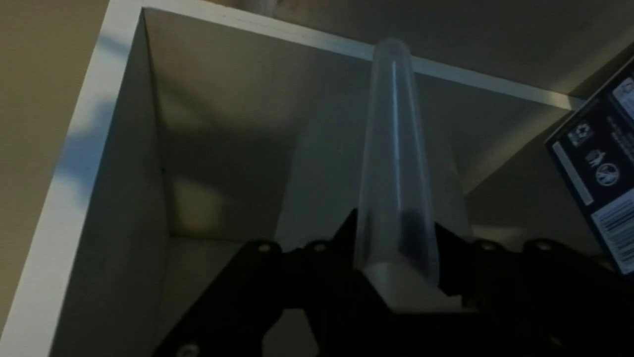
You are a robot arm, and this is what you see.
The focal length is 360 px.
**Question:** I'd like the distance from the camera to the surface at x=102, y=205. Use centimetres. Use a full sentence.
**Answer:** The distance between the camera and the surface at x=102, y=205 comes out to 14.4 cm.

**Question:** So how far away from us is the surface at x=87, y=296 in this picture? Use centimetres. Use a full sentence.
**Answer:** From where the picture was taken, the surface at x=87, y=296 is about 13.7 cm away.

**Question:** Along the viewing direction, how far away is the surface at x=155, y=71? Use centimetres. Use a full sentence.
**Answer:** The camera is separated from the surface at x=155, y=71 by 20.5 cm.

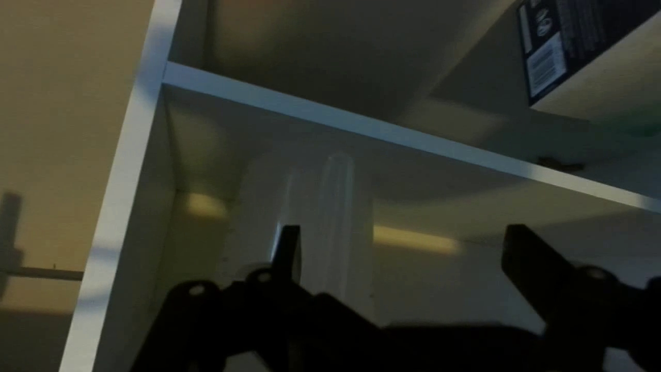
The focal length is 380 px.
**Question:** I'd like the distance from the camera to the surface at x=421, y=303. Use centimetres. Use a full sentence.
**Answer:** The distance between the camera and the surface at x=421, y=303 comes out to 63.6 cm.

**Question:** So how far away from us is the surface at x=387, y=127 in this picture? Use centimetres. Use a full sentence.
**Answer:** From where the picture was taken, the surface at x=387, y=127 is about 24.3 cm away.

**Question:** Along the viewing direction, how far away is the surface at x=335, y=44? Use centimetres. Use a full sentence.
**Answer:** The camera is separated from the surface at x=335, y=44 by 46.1 cm.

